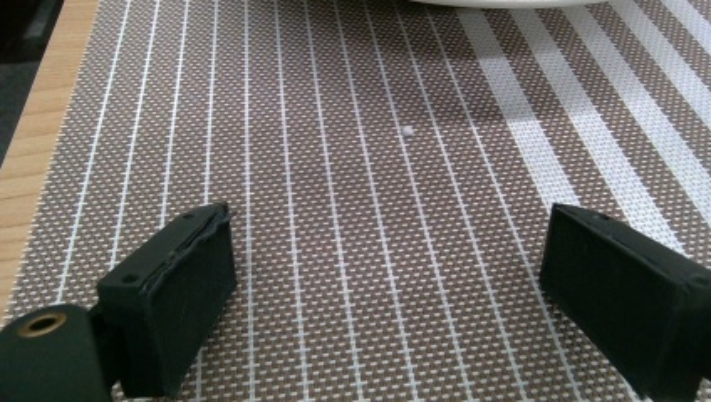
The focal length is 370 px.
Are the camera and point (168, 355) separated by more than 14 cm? Nope.
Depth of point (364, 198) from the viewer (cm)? 10.9 cm.
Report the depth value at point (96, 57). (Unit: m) 0.139 m.
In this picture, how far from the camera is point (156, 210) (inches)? 4.2 in.
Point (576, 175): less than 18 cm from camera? Yep.
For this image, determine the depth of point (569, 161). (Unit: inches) 4.6 in.
